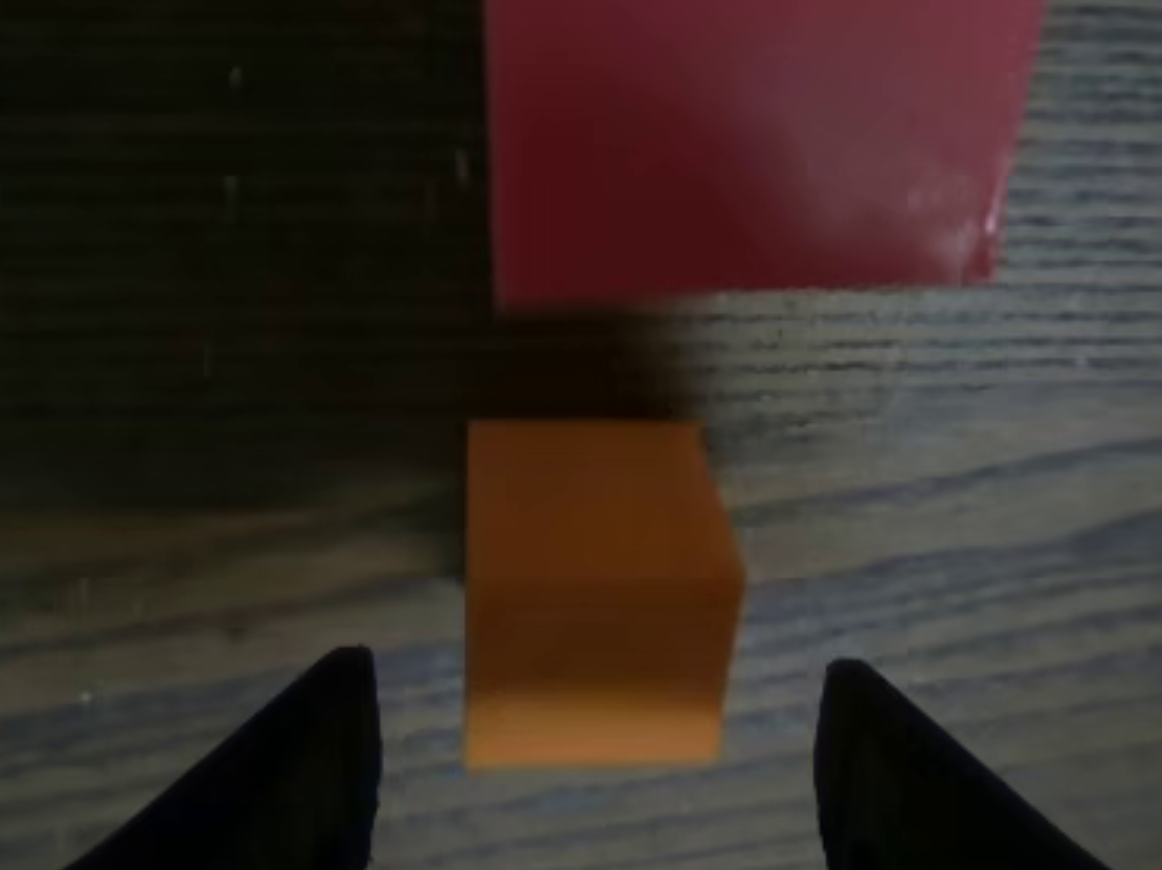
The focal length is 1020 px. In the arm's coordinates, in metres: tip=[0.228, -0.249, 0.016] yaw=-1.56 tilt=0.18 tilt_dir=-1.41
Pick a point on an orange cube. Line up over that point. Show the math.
Orange cube: at (591, 595)
Where the gripper would land: (586, 718)
Offset right in the picture ~ 0.001 m
Offset up in the picture ~ 0.016 m
Picture right, in the arm's axes = (cos(yaw), sin(yaw)) = (cos(-1.56), sin(-1.56)) = (0.011, -1.000)
Picture up, in the arm's axes = (-sin(yaw), cos(yaw)) = (1.000, 0.011)
Move = offset right * picture right + offset up * picture up = 0.001 * (0.011, -1.000) + 0.016 * (1.000, 0.011) = (0.016, -0.001) m
New position = tip + move = (0.228, -0.249) + (0.016, -0.001) = (0.244, -0.250) m
Length of the move = sqrt(0.016**2 + (-0.001)**2) = 0.016 m
Lined up to begin with (within 0.02 m)? 0.016 < 0.02, so yes
